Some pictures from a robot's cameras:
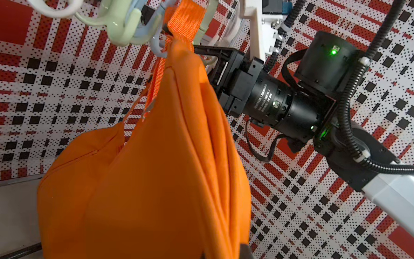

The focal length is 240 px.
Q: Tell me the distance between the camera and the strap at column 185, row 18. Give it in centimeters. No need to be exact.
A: 25 cm
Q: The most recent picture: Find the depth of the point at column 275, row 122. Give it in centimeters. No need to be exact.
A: 29 cm
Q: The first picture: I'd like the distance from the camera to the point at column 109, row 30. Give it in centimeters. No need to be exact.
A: 22 cm
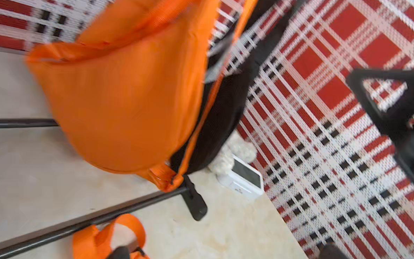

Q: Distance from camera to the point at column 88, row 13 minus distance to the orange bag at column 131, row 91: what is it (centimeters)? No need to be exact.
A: 25 cm
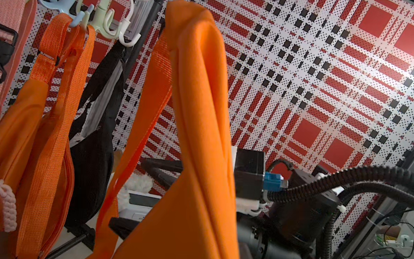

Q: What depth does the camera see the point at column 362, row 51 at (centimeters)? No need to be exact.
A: 68 cm
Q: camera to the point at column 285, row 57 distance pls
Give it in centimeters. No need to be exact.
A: 75 cm
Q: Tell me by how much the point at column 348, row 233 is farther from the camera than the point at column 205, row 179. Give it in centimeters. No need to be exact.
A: 68 cm
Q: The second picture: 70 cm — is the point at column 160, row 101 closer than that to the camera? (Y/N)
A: Y
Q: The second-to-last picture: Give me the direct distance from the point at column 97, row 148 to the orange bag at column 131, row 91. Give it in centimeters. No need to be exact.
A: 11 cm
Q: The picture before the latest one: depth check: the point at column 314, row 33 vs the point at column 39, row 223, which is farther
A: the point at column 314, row 33
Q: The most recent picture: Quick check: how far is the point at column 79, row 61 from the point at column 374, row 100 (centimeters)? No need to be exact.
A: 77 cm
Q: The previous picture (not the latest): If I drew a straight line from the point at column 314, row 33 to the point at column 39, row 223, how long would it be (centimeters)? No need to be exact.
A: 74 cm
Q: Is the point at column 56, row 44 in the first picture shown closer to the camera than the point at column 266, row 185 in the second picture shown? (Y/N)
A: Y
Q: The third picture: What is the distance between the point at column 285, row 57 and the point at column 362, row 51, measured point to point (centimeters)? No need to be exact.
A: 23 cm
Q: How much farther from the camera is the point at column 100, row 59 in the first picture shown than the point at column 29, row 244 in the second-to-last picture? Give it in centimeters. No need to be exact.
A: 26 cm
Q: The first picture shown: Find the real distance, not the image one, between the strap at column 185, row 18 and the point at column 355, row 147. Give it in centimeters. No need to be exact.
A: 23 cm
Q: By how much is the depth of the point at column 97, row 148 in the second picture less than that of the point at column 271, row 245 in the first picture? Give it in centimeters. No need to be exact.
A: 41 cm
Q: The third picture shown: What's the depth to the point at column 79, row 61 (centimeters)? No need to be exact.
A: 39 cm
